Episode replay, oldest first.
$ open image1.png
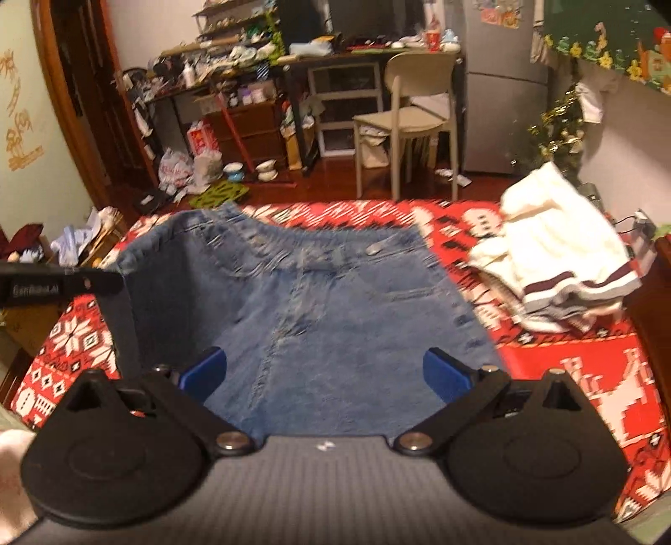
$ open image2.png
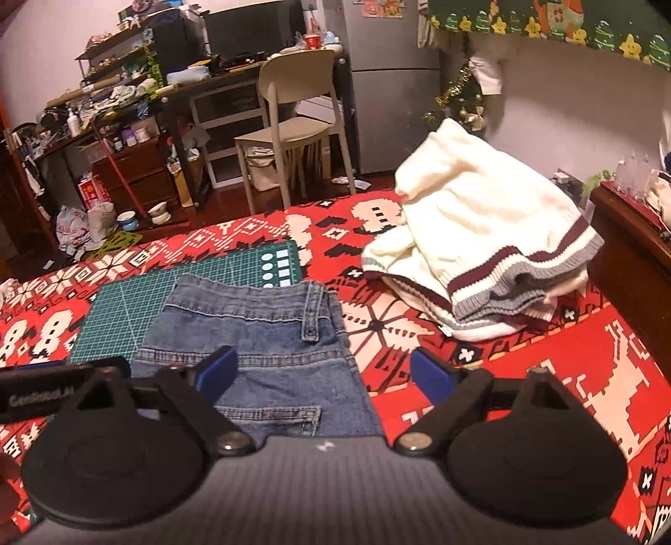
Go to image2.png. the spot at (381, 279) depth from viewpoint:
0.32m
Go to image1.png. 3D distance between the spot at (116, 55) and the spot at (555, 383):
2.54m
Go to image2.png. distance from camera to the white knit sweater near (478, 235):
0.28m
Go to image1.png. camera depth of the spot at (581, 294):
0.28m
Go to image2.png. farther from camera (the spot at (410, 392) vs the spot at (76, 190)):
the spot at (76, 190)
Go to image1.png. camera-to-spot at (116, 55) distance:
1.38m
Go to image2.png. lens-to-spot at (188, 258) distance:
0.41m
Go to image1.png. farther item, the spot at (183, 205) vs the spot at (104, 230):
the spot at (183, 205)
